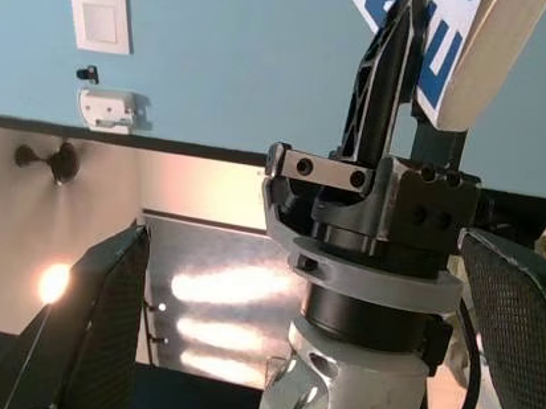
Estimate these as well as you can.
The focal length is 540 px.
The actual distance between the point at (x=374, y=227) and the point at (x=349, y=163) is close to three centimetres.
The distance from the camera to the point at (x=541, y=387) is eight centimetres.
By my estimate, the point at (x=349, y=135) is nineteen centimetres from the camera.
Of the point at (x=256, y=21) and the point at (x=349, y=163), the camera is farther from the point at (x=256, y=21).
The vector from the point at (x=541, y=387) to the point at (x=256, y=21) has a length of sixty-seven centimetres.
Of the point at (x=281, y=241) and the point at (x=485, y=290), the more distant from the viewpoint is the point at (x=281, y=241).
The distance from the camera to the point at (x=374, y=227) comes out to seventeen centimetres.
